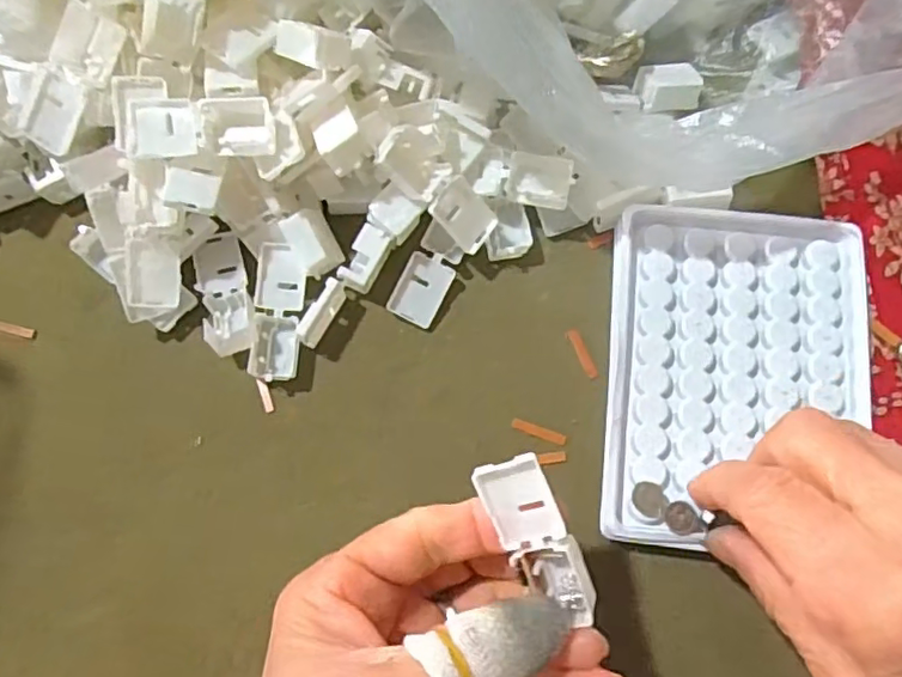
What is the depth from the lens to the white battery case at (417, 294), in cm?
28.1
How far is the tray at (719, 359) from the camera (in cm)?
25.4
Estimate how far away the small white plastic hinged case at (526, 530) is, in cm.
19.9
